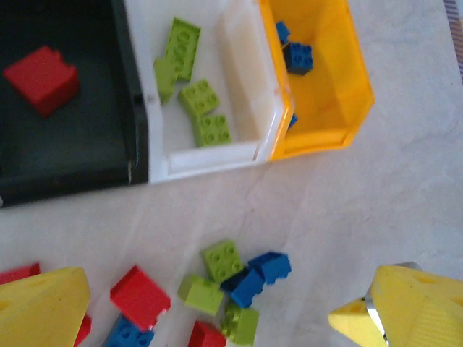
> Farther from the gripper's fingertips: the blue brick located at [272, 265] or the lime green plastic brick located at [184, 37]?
lime green plastic brick
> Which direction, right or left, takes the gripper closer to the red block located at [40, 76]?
left
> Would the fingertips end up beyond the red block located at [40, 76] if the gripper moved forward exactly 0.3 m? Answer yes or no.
Yes
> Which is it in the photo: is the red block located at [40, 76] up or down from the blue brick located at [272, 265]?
up
